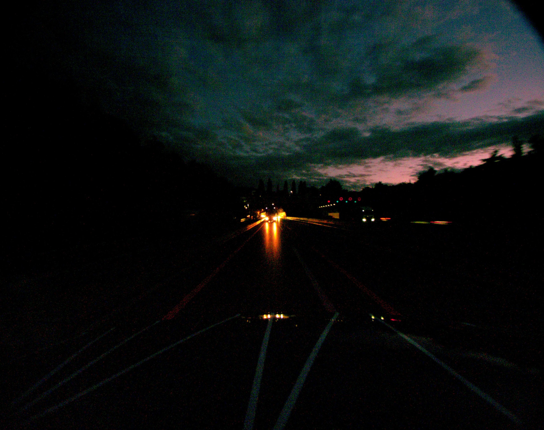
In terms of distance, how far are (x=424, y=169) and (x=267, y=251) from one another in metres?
68.5

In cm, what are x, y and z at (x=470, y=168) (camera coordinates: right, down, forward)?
(5014, -1245, 4860)

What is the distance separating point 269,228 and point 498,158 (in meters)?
52.5

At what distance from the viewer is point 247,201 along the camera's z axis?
7621 centimetres

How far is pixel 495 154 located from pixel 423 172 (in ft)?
54.0

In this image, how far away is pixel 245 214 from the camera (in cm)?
5314

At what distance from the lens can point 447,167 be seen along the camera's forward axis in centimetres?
5143

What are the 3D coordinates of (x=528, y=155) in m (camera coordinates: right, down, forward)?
(43.82, -10.56, 32.79)

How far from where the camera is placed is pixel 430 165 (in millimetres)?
56823

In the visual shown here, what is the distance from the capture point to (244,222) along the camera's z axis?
43.7 m

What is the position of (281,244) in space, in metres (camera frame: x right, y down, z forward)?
(0.48, 1.56, 10.97)

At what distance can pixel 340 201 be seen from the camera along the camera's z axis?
76.1 metres

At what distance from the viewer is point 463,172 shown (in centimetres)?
5074

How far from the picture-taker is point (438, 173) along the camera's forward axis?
183 feet

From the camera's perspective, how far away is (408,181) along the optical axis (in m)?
67.0
